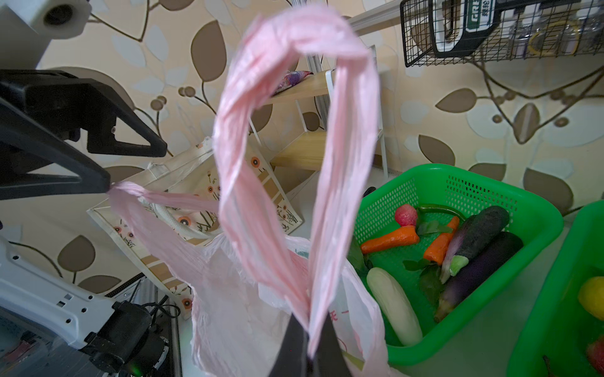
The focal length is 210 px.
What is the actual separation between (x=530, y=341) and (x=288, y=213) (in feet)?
1.645

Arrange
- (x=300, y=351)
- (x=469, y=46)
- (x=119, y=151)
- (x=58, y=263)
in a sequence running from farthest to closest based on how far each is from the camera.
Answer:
(x=58, y=263), (x=469, y=46), (x=119, y=151), (x=300, y=351)

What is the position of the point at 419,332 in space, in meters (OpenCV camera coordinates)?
(0.158, 0.202, 0.306)

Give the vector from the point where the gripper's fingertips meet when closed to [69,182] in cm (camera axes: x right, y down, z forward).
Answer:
(-16.8, -5.1, 5.4)

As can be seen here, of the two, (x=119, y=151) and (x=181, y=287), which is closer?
(x=119, y=151)

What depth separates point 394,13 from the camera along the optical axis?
0.466 m

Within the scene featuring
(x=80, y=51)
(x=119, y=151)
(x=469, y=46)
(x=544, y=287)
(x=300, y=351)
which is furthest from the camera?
(x=80, y=51)

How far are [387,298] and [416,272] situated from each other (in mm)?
103

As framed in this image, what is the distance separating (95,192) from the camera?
15.4 centimetres

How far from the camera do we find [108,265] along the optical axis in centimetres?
60.9

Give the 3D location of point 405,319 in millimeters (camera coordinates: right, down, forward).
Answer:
(142, 190, 314)

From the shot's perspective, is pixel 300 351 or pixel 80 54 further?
pixel 80 54

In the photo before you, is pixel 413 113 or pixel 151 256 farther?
pixel 413 113

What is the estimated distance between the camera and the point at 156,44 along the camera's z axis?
0.537 meters

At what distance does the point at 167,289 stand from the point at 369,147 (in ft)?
1.899

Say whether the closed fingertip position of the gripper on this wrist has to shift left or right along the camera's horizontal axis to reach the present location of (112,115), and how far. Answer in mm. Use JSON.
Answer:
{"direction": "left", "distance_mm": 195}

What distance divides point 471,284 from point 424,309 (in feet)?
0.274

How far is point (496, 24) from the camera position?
0.257m

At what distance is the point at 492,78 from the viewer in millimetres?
406

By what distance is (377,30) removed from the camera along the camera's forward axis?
1.755ft

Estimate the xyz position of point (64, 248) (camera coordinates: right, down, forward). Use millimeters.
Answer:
(-636, 158, 548)

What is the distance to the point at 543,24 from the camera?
0.227 meters

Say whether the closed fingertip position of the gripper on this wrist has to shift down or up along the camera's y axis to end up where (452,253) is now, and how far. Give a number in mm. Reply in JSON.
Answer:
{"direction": "down", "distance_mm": 66}

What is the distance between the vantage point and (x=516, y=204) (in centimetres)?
37.6

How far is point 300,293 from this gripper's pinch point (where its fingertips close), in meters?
0.022

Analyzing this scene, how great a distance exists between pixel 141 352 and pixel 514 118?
0.818 m

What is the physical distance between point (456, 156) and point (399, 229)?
9.87 inches
